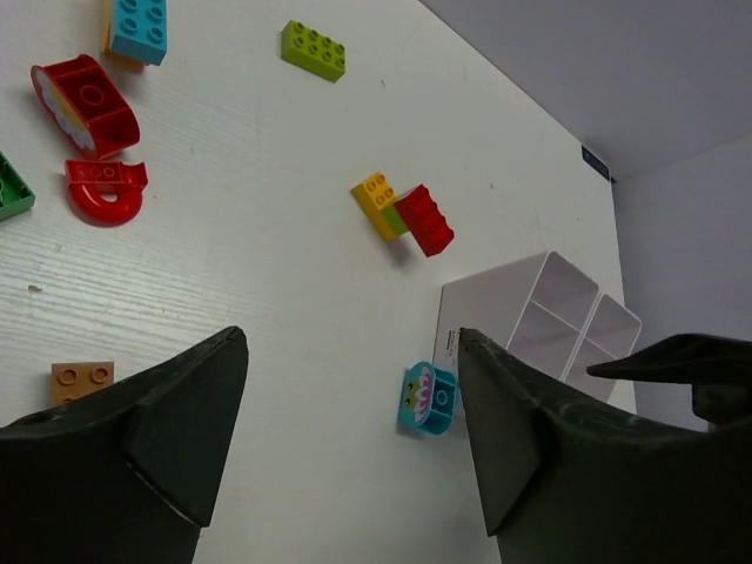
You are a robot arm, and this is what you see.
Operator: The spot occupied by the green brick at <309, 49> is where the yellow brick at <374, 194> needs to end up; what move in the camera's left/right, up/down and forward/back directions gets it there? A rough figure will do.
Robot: Left by 6 cm; up by 14 cm; back by 2 cm
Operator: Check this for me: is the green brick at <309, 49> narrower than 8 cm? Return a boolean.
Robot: True
